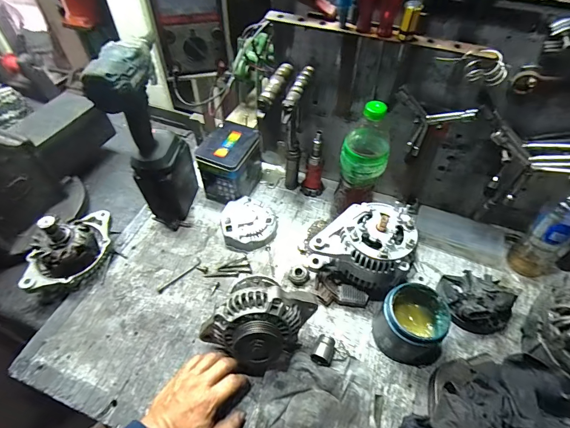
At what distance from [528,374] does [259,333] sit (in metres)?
0.372

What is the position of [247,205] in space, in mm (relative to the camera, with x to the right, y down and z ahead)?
(-78, -17, 674)

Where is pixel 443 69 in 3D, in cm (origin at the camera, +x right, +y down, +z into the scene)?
(24.2, -22.1, 49.7)

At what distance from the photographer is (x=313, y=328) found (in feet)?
1.795

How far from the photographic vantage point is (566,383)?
429 mm

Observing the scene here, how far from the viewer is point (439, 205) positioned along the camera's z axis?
0.713 m

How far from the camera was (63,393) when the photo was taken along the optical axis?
48.9 cm

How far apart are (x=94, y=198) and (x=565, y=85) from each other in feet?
2.896

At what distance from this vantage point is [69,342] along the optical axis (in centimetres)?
53.1

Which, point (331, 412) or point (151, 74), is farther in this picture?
point (151, 74)

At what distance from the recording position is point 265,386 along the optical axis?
1.573 ft

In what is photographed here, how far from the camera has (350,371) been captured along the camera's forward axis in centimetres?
49.0

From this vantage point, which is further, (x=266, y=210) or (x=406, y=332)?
(x=266, y=210)

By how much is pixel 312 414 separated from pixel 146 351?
0.905 ft

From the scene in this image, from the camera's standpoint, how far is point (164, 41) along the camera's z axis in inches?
21.29

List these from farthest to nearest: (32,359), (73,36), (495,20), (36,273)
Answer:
(73,36)
(36,273)
(32,359)
(495,20)

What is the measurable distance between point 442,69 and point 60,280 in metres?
0.719

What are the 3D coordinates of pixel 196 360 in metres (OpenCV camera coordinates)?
(-0.131, 0.216, 0.481)

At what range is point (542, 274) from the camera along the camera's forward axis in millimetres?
611

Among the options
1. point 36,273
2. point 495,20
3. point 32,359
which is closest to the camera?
point 495,20

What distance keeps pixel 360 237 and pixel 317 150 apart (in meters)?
0.229

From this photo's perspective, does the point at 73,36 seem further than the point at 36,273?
Yes

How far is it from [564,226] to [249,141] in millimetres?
555
